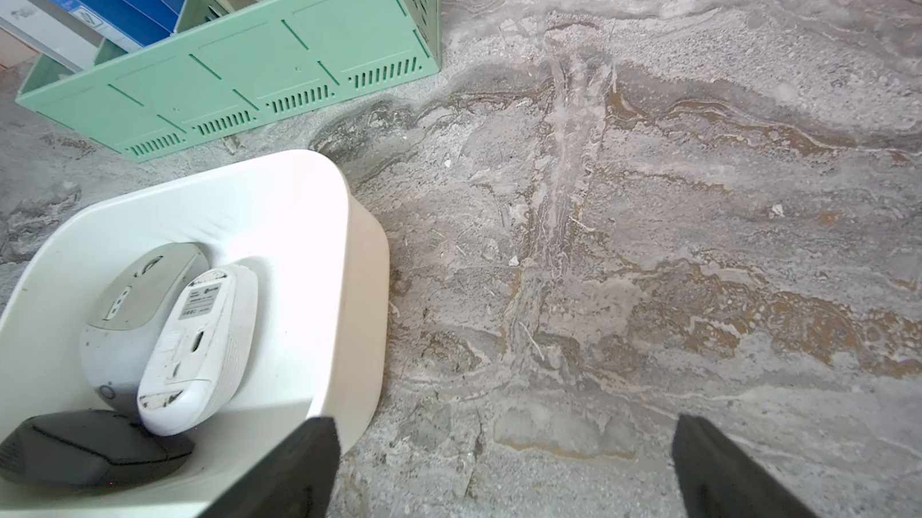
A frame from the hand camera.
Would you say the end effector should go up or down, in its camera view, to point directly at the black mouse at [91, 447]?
Down

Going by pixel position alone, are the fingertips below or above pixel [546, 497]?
Above

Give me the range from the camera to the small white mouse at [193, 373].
About 22.2 cm

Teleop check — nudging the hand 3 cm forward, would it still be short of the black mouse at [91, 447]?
Yes

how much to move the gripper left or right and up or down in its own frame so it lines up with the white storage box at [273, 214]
17.0 cm to the left, 3.3 cm down

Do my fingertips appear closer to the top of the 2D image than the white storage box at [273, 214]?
No

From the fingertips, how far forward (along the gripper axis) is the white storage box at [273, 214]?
About 18.3 cm

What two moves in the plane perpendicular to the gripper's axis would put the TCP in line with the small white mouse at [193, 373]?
18.4 cm to the left, 8.7 cm down

